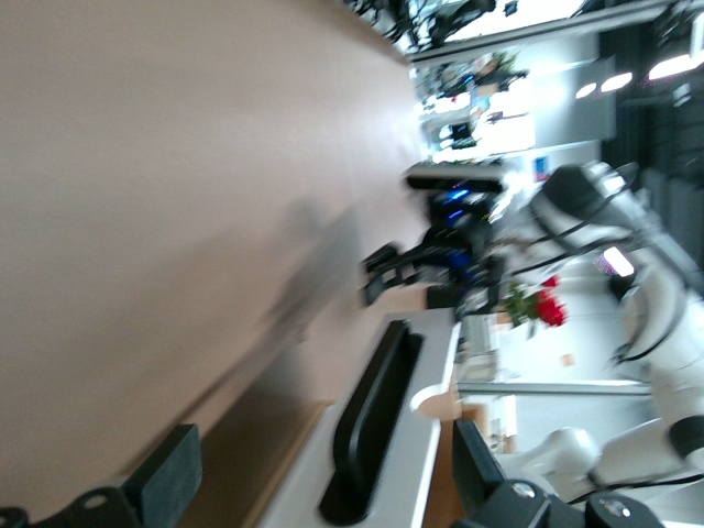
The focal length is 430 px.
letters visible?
no
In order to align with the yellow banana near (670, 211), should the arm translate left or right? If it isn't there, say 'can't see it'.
can't see it
